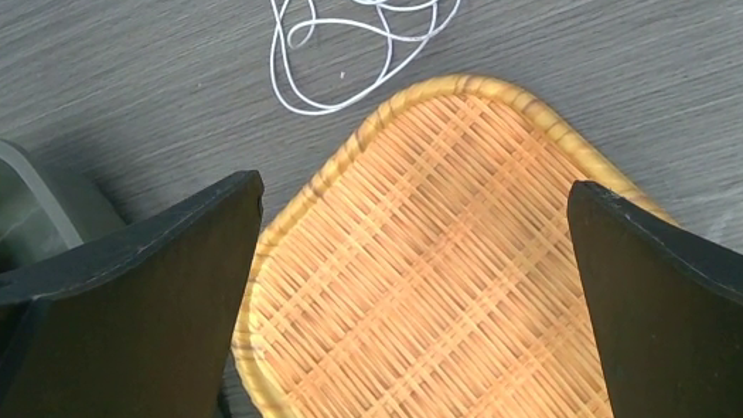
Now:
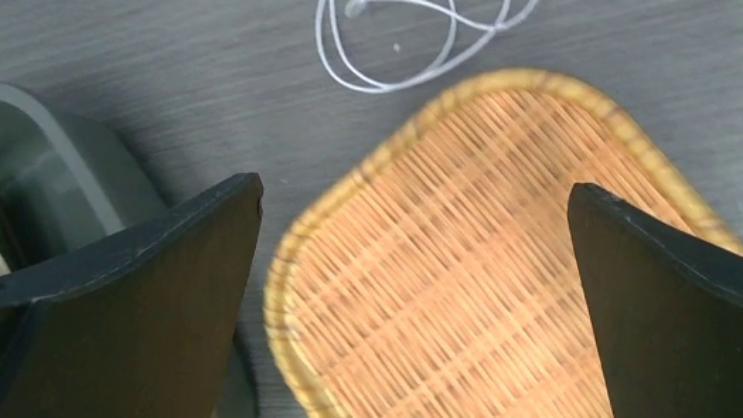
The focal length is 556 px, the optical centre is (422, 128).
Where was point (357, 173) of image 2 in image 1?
[308, 189]
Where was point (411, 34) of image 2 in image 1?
[354, 62]
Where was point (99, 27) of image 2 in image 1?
[80, 88]
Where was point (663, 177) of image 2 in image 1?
[583, 158]
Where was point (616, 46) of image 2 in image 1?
[536, 49]
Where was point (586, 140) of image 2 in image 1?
[513, 134]
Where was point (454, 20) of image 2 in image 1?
[390, 41]
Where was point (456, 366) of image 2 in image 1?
[417, 371]
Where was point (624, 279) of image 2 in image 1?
on the gripper
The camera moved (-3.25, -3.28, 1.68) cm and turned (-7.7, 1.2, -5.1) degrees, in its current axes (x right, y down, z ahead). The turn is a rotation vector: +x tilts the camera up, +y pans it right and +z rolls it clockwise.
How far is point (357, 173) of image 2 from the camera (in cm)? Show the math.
In image 1: (308, 189)
Lens distortion: small
With the camera's turn undone = (308, 189) rotated by (7.7, -1.2, 5.1) degrees = (295, 103)
Disparity in y = 103 - 173 = -70 px
Pixels from centre = 103 - 128 = -25 px
Depth = (focal length * move down - pixels from centre * move ahead) / disparity = (556 * (-3.28) - (-25) * 1.68) / (-70) = (-1823.68 - (-42)) / (-70) = -1781.68 / (-70) = 25.5 cm
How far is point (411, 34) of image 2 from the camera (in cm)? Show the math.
In image 1: (354, 62)
Lens distortion: small
With the camera's turn undone = (354, 62) rotated by (7.7, -1.2, 5.1) degrees = (350, -22)
Disparity in x = 350 - 411 = -61 px
Pixels from centre = 350 - 422 = -72 px
Depth = (focal length * move right - pixels from centre * move ahead) / disparity = (556 * (-3.25) - (-72) * 1.68) / (-61) = (-1807 - (-120.96)) / (-61) = -1686.04 / (-61) = 27.6 cm
